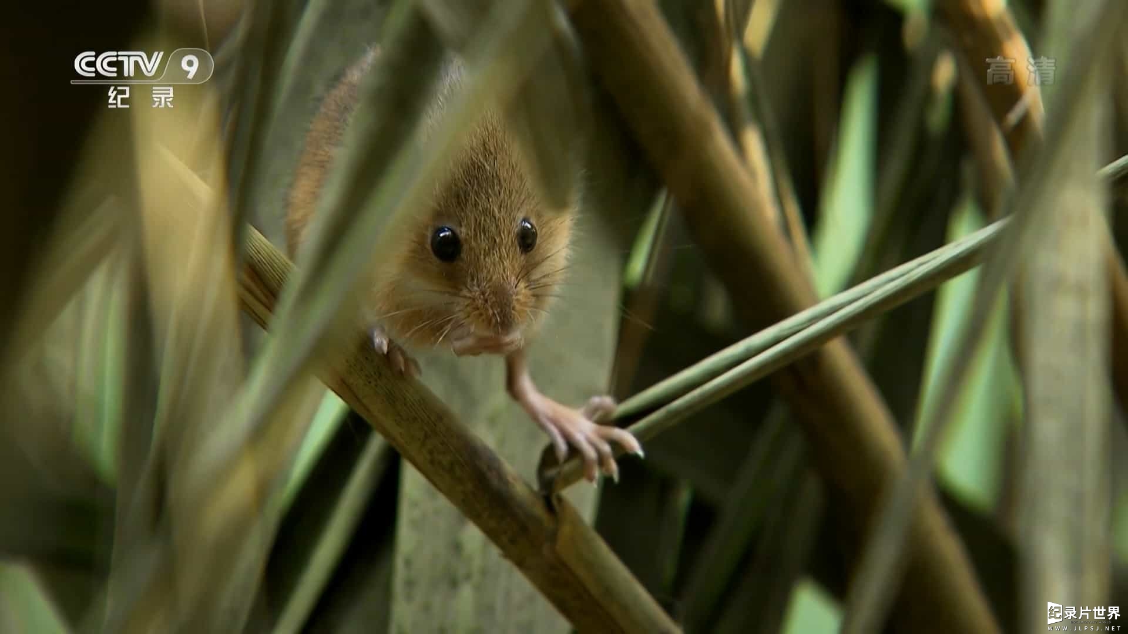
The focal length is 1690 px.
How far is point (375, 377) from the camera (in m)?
0.120
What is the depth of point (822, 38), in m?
0.181
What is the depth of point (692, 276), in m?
0.188
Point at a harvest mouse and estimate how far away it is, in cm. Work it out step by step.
Position in the image: (466, 263)
Edge pixels: (341, 80), (615, 476)
Size in pixels = sqrt((615 - 341)**2 + (476 - 80)**2) = 482 px
Actual size ~ 4.3 cm
Distance from the camera = focal length * actual size / size in pixels = 1690 * 4.3 / 482 = 15.1 cm
